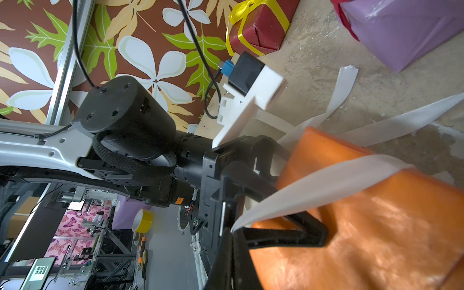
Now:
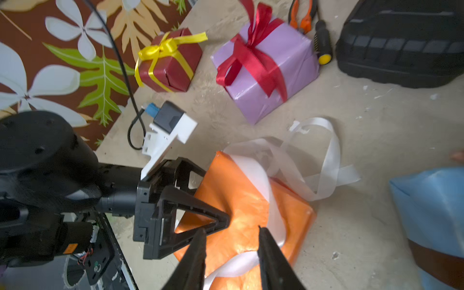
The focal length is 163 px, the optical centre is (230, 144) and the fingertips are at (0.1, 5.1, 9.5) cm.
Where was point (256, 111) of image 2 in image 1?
[415, 38]
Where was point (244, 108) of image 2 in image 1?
[384, 37]
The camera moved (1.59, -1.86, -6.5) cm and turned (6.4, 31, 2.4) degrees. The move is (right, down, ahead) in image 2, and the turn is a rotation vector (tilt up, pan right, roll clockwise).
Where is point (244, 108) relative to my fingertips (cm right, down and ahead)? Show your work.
In image 1: (384, 37)
Lens distortion: small
Without the rotation = (384, 37) rotated by (-6.4, -31, -2.4) degrees = (259, 81)
Disparity in y = 81 - 108 = -27 px
Pixels from centre = 81 - 144 = -63 px
Depth = (focal length × move down - pixels from centre × move ahead) / disparity = (163 × (-1.86) - (-63) × (-6.5)) / (-27) = (-303.18 - 409.5) / (-27) = -712.68 / (-27) = 26.4 cm
Right of the camera ≈ 2.2 cm
Down from the camera ≈ -5.5 cm
From the fingertips = (right, down, depth) - fingertips = (2.2, -5.5, 26.4) - (0.1, 5.1, 9.5) = (2.1, -10.6, 16.9) cm
Is that point where the fingertips would close? no
